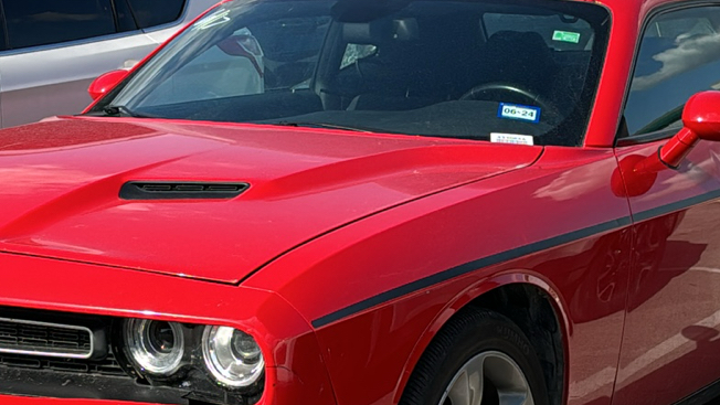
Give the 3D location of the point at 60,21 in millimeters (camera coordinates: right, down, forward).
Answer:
(-1304, -787, 6536)

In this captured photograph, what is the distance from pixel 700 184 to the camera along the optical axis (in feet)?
14.0

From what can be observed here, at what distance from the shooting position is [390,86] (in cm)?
431

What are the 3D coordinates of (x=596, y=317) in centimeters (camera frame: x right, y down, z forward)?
(59, 29, 378)

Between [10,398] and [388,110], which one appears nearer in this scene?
[10,398]

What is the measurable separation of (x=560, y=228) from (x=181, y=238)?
1003 mm

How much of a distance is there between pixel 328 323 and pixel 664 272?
4.82 ft

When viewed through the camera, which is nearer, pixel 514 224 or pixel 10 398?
pixel 10 398

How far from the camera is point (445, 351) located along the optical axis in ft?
10.5

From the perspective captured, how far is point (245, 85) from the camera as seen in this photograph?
4.54 m

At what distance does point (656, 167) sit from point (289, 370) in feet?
5.38

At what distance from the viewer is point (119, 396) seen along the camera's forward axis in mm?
2909

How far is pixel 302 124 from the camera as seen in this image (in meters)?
4.22

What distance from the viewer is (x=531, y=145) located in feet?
13.0

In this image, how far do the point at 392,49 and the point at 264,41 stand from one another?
48cm

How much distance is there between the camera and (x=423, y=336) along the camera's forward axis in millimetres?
3135

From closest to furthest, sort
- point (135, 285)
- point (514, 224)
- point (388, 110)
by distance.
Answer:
point (135, 285) → point (514, 224) → point (388, 110)

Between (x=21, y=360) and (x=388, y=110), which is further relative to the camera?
(x=388, y=110)

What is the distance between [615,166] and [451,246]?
86 cm

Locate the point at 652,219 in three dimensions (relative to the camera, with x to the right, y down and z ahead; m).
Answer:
(0.77, 0.05, 4.00)

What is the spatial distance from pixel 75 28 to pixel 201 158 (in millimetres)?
3025

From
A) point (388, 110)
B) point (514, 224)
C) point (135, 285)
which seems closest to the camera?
point (135, 285)

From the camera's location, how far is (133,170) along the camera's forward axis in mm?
3641
